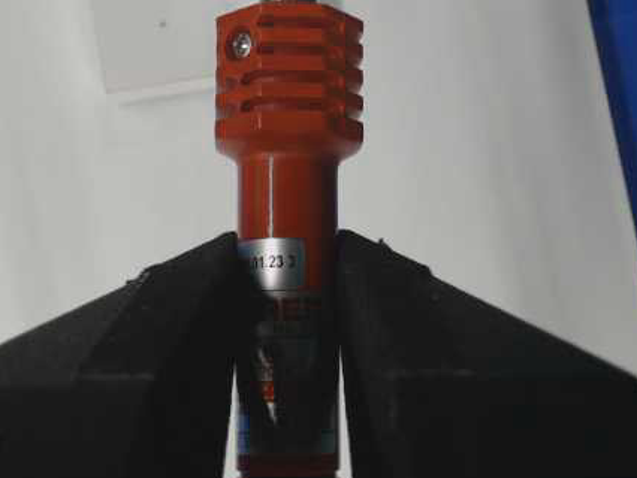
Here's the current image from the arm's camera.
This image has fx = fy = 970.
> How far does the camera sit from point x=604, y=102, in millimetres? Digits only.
274
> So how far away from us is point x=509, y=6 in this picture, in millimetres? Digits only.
273
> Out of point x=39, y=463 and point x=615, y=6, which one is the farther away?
point x=615, y=6
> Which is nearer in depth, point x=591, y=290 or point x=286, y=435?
point x=286, y=435
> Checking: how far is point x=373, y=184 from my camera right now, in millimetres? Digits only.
268
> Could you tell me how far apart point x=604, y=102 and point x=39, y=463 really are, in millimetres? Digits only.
232
